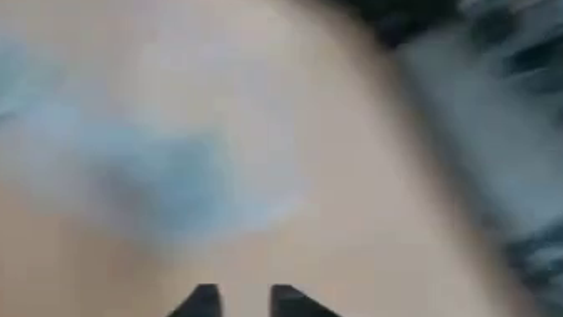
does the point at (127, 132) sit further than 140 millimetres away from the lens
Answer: Yep
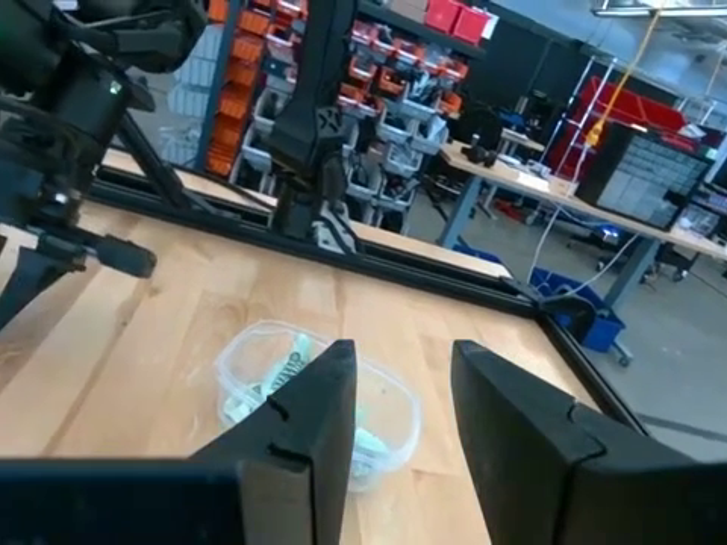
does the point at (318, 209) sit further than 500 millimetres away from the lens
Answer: Yep
